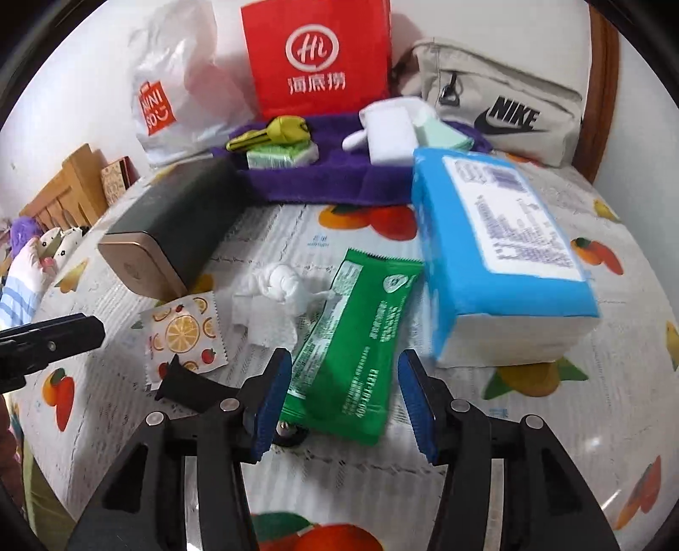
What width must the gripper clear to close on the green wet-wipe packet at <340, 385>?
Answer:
roughly 47 mm
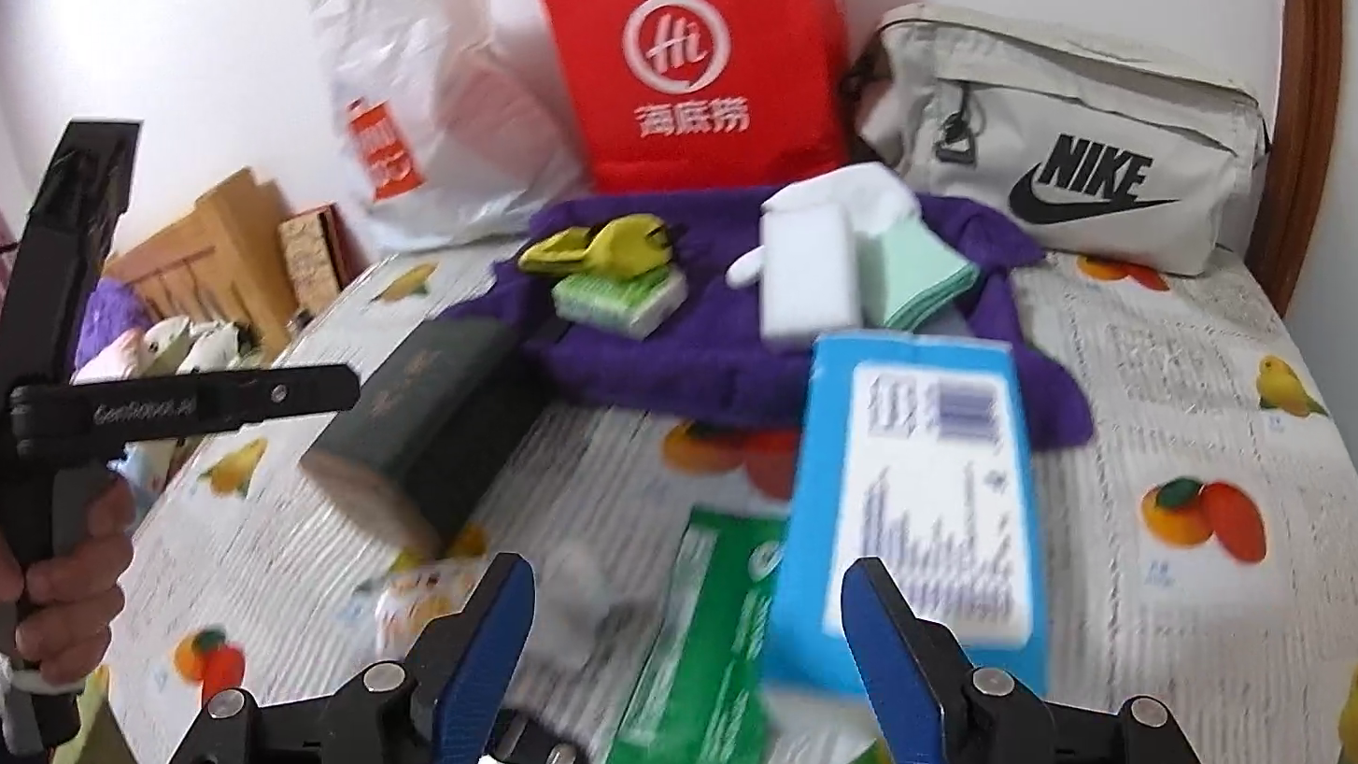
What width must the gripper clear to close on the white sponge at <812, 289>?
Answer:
roughly 54 mm
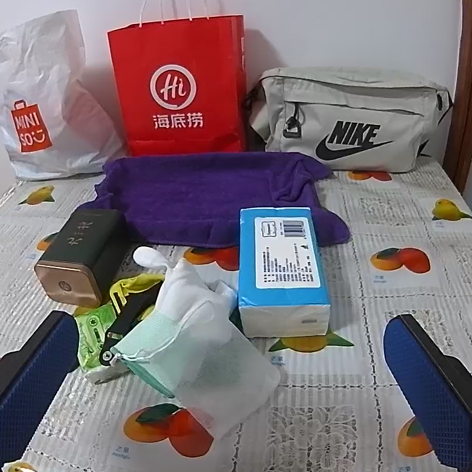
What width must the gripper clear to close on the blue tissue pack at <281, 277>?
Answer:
roughly 87 mm
